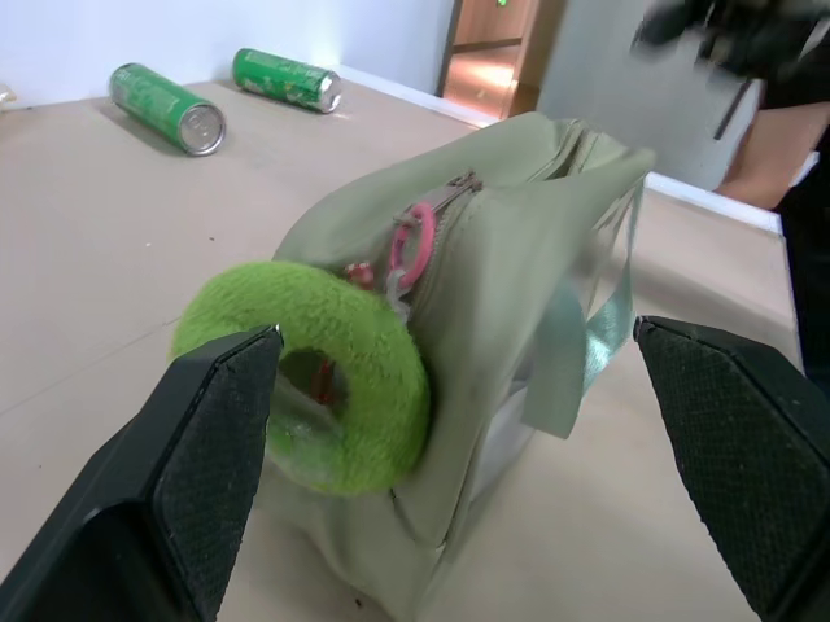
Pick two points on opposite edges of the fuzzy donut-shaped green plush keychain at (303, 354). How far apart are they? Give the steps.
Real size ≈ 7.0 cm
Edges: (224, 272), (412, 467)
Size in the image = sqrt((412 - 224)^2 + (467 - 272)^2) = 271 px
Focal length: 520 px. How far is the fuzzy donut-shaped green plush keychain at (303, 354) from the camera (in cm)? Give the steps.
Distance = focal length * real size / size in the image = 520 * 7.0 / 271 = 13.4 cm
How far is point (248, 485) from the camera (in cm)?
8.0
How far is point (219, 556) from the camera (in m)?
0.07
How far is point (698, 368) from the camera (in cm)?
8.2
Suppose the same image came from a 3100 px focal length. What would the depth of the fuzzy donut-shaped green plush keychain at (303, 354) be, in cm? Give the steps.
Distance = focal length * real size / size in the image = 3100 * 7.0 / 271 = 80.1 cm
